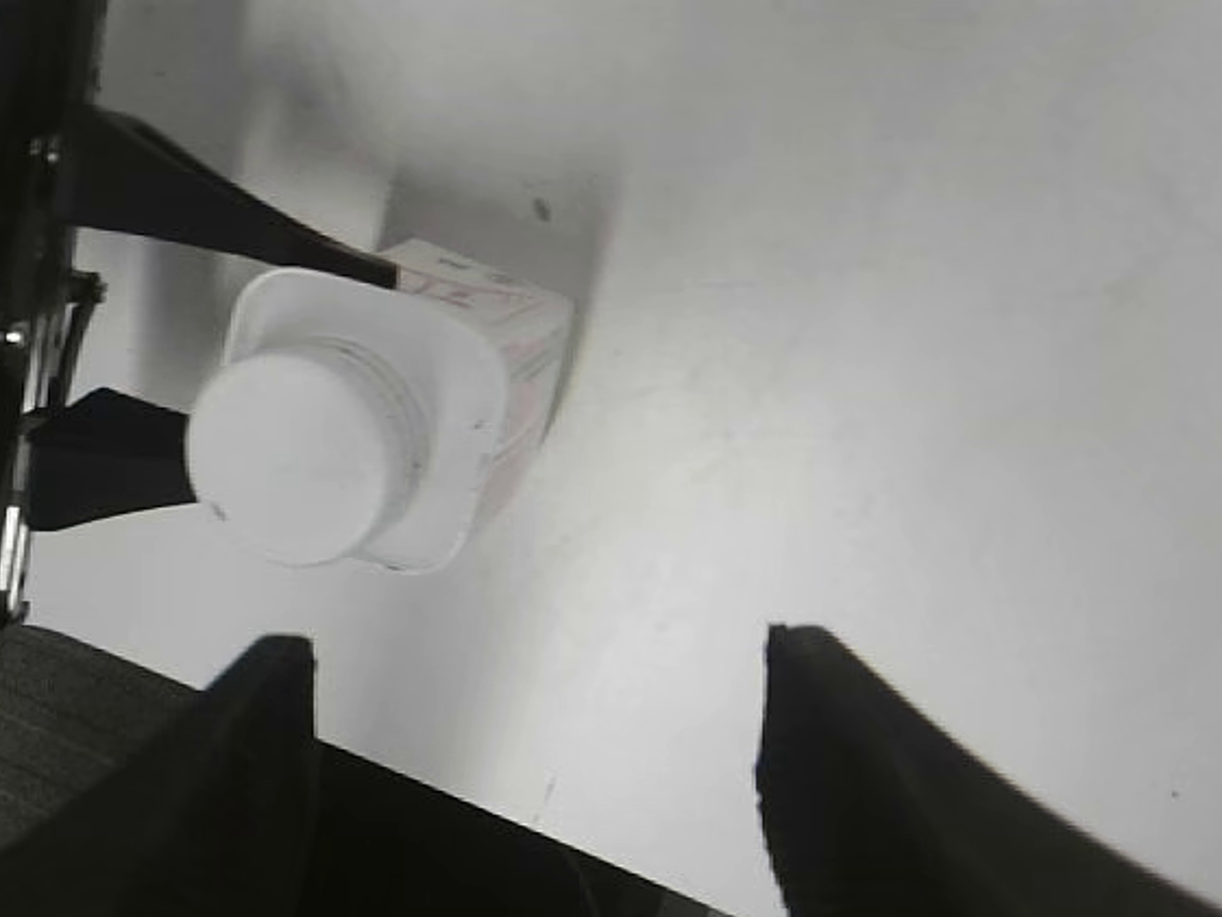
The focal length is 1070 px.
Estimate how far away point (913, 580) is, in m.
0.30
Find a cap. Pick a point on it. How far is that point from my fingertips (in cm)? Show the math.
Where the fingertips would meet: at (539, 707), depth: about 12.1 cm
Cap: at (310, 445), depth: about 18.6 cm
Forward = object depth - fingertip depth = 18.6 - 12.1 = 6.5 cm
Right of the fingertips: about -4.1 cm
Down from the fingertips: about -3.2 cm
Straight-line distance = sqrt(forward^2 + right^2 + down^2) = sqrt(6.5^2 + (-4.1)^2 + (-3.2)^2) = 8.3 cm
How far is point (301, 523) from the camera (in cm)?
19.0
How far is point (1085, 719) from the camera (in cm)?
29.5
